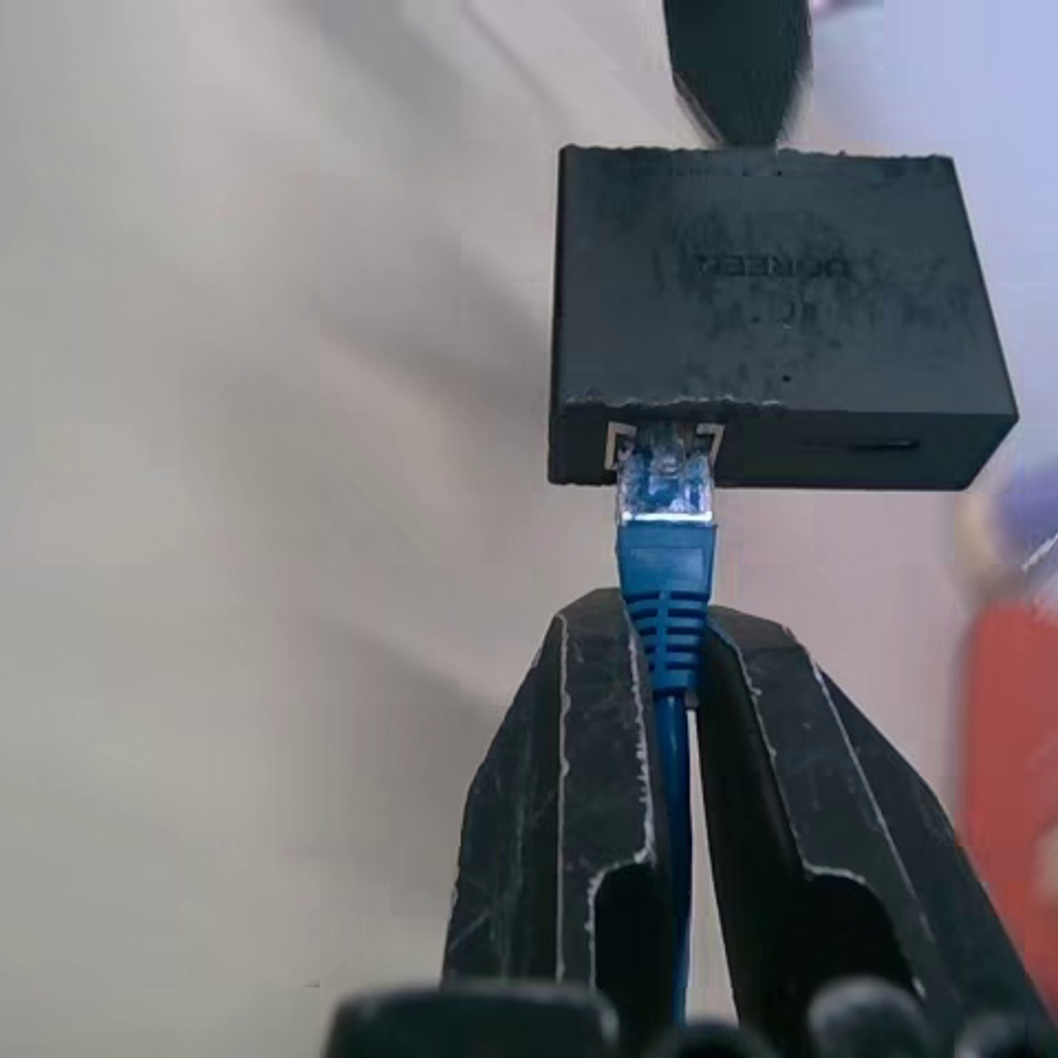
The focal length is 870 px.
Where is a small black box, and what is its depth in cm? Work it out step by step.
Location: (790, 298)
Edges: (554, 315), (992, 322)
Span in the image = √((992 − 554)² + (322 − 315)²) = 438 px
True span ≈ 5.7 cm
Distance from the camera = focal length × true span ÷ span in the image = 870 × 5.7 ÷ 438 = 11.3 cm
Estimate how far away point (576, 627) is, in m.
0.092
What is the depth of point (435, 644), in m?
0.204
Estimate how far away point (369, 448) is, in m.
0.210
